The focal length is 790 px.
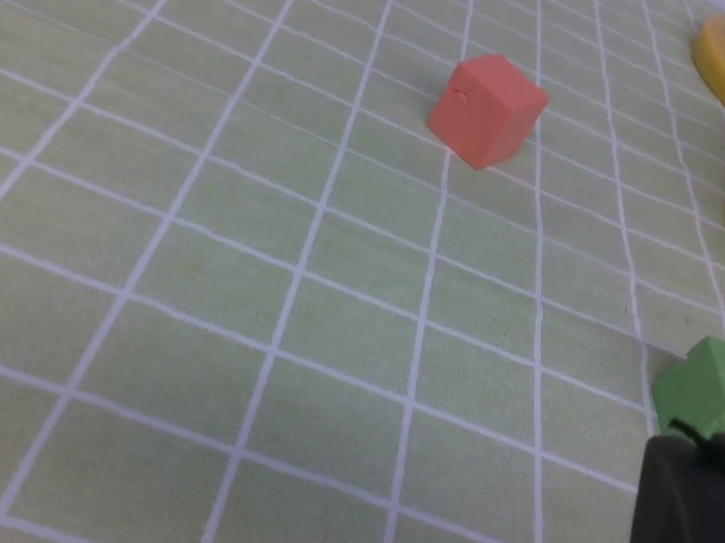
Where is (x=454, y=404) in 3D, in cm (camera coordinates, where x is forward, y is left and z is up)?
(26.6, -3.1, -4.5)

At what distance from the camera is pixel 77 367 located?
0.219 metres

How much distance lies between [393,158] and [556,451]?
149 mm

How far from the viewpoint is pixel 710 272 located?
0.395 metres

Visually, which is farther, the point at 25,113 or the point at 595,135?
the point at 595,135

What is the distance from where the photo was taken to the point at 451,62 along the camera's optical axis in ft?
1.448

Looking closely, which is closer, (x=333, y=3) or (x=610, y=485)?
(x=610, y=485)

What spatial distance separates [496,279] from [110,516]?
0.182 metres

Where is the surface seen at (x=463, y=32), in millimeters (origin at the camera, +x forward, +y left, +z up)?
(478, -60, 143)

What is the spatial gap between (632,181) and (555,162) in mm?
51

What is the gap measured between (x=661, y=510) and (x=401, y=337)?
0.180 m

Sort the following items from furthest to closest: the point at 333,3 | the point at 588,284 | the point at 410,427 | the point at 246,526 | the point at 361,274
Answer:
the point at 333,3, the point at 588,284, the point at 361,274, the point at 410,427, the point at 246,526

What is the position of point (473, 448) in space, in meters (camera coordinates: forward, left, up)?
(0.255, -0.036, -0.057)

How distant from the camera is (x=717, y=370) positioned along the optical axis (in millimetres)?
280

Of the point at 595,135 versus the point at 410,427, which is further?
the point at 595,135

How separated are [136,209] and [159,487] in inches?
4.04

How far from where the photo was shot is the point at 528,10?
55.0 cm

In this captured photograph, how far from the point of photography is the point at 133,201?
0.890 feet

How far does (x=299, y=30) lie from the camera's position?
398 millimetres

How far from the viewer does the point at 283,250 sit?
28.3 cm

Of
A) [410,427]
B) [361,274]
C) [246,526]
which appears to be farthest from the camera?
[361,274]

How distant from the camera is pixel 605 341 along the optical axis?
323mm

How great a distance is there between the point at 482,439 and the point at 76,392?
0.127 meters
